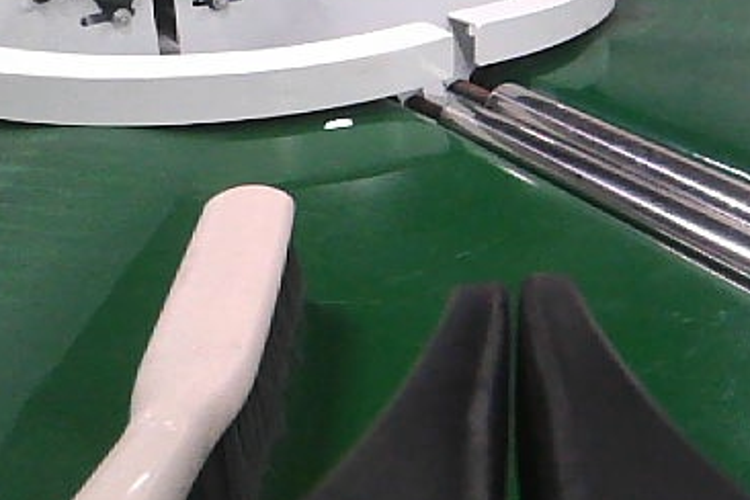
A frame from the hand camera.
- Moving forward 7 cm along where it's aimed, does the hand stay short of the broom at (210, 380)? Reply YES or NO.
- YES
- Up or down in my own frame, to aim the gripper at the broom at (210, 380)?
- Down
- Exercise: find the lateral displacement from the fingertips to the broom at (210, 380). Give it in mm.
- Left 87 mm
